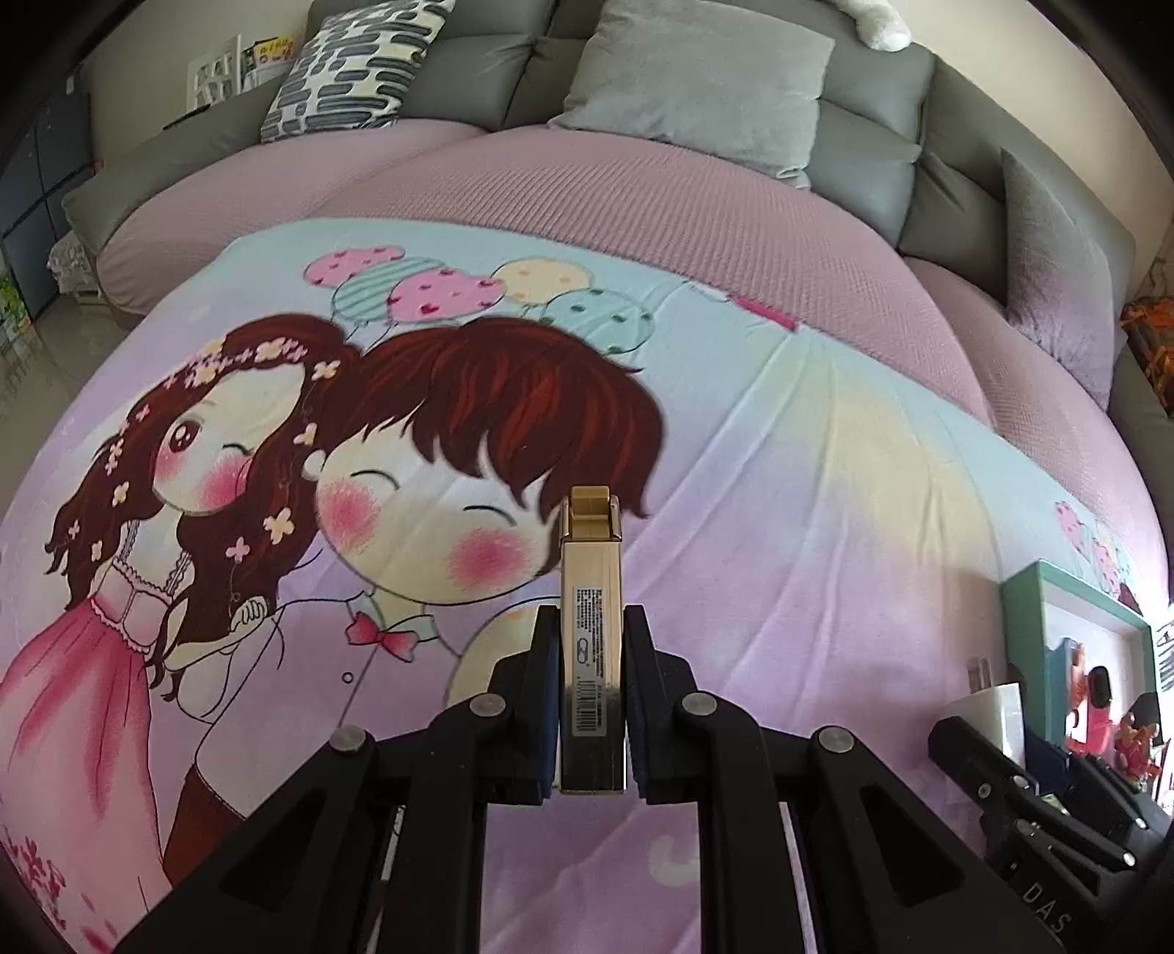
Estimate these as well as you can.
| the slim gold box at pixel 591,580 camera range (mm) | 112 |
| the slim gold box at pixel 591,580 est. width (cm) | 1.5 |
